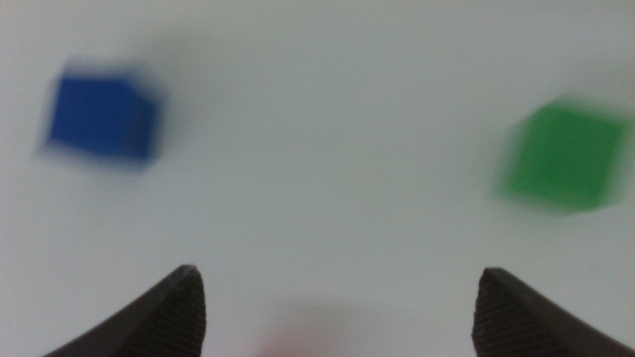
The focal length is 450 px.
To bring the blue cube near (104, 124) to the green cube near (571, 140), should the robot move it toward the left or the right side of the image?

right

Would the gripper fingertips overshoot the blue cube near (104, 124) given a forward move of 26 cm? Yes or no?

Yes.

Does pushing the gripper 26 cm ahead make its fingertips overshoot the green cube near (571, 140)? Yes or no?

Yes.

